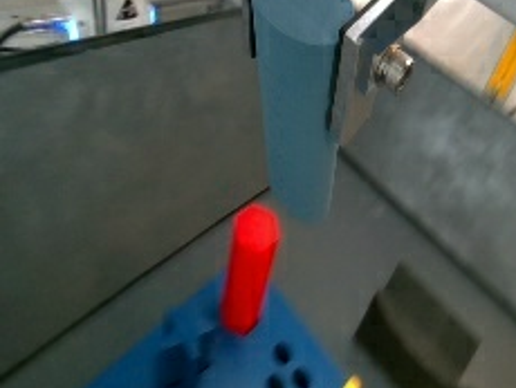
Edge to edge, the red peg spans 1.5 in.
The camera sees the red peg at a depth of 12.3 in.
